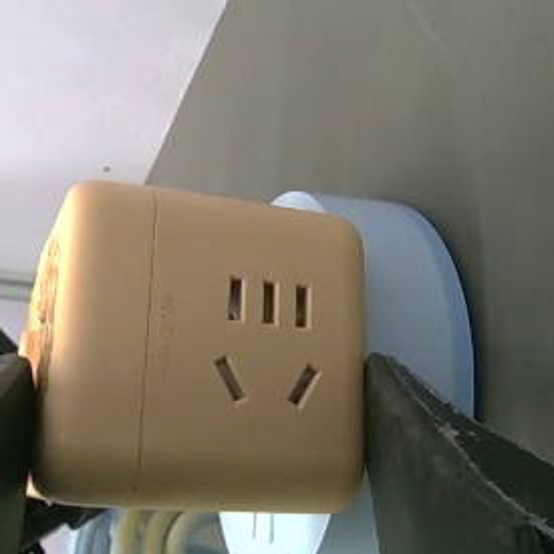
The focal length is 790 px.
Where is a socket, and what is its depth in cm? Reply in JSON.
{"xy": [192, 345], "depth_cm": 13.0}
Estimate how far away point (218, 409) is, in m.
0.130
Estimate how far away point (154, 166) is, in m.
0.678
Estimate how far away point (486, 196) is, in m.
0.169
